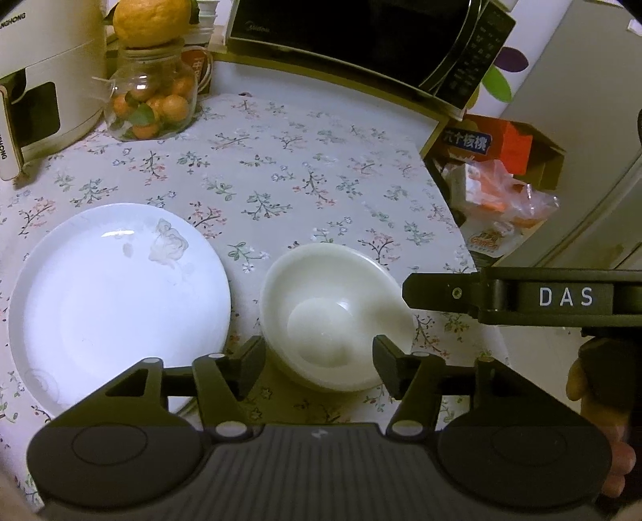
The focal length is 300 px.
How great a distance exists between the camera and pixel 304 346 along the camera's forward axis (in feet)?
0.73

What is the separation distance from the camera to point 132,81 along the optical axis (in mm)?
265

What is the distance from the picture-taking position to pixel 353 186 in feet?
1.30

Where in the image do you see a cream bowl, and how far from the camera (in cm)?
(332, 312), 24.6 cm

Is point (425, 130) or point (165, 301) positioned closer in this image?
point (165, 301)

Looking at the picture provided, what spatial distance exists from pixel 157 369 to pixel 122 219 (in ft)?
0.59

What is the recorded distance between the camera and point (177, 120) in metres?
0.33

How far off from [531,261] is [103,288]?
950mm

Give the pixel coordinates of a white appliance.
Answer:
[44,79]

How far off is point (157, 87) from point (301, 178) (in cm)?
23.7

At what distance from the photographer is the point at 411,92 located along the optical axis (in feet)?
1.74

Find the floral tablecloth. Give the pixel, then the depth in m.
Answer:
[280,180], 0.355 m

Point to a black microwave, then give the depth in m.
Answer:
(361, 35), 0.357 m

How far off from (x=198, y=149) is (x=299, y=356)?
0.950ft

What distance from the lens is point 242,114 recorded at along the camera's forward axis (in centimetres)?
42.0

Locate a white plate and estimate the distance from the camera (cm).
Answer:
(116,297), 18.9 cm

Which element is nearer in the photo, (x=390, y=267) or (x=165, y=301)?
(x=165, y=301)

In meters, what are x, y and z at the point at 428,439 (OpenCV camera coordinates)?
(0.024, 0.037, 0.055)

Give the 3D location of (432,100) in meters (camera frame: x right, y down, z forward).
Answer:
(0.256, -0.384, 0.550)

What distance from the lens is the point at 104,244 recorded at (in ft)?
0.65

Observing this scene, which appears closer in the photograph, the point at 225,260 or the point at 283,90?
the point at 225,260

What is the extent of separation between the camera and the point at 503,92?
0.44m
